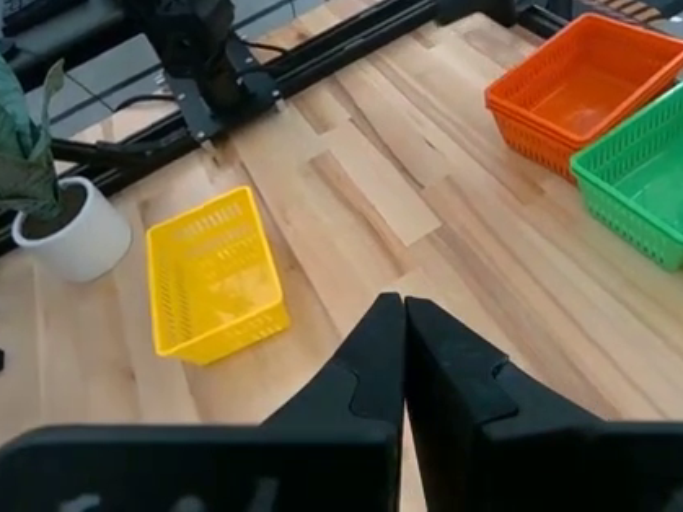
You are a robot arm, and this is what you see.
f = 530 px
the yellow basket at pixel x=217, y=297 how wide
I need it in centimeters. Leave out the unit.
12.0
